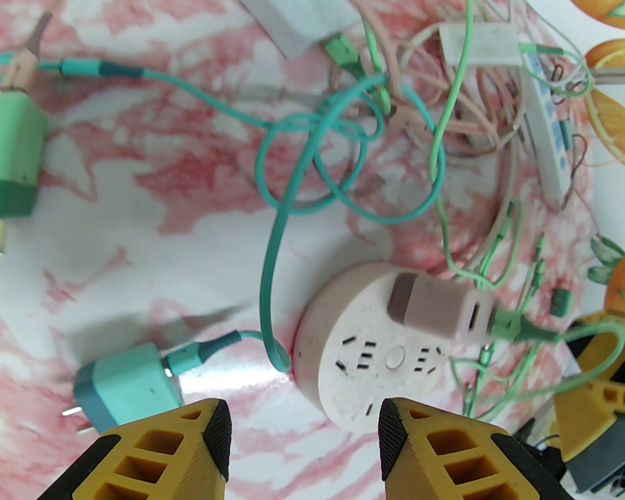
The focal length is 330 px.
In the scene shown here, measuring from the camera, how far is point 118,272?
0.130m

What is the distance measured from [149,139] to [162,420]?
0.114 meters

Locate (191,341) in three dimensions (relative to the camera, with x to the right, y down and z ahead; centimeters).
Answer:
(-5.4, 4.3, 14.9)

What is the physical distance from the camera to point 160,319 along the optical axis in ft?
0.464

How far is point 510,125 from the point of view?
0.242 m

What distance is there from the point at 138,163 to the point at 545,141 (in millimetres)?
367

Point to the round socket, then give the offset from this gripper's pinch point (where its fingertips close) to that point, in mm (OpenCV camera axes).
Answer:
(361,361), offset (35, 11, 69)

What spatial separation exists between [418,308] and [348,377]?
50 millimetres

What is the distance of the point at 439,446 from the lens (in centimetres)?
6.9

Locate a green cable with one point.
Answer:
(514, 325)

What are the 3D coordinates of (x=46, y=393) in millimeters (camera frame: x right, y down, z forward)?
(-132, 73, 114)

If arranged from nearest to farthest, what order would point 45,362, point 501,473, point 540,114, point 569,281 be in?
point 501,473 → point 45,362 → point 540,114 → point 569,281

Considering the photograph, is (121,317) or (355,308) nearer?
(121,317)

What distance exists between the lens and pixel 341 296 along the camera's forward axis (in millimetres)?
162

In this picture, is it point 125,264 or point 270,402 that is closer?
point 125,264

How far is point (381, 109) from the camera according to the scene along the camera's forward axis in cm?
16.7

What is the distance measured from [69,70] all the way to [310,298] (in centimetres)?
16.7

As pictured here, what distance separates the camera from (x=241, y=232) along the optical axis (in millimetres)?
154

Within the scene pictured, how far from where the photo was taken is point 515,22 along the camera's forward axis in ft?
0.864
